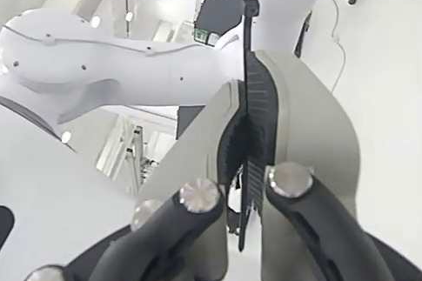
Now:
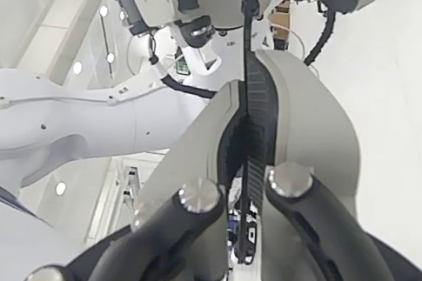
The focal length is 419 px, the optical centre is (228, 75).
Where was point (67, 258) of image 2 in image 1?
[102, 192]
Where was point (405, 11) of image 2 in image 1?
out of view
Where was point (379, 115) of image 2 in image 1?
[391, 109]
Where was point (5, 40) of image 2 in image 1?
out of view
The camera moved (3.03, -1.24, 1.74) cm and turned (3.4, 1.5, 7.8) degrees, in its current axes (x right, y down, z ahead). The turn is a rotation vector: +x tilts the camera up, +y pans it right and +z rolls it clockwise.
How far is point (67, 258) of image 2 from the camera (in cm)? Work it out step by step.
In image 1: (102, 192)
Lens distortion: too large to triangulate
Depth: about 35.0 cm
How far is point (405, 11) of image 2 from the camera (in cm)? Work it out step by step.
In image 1: out of view, so can't triangulate
Depth: about 203.7 cm
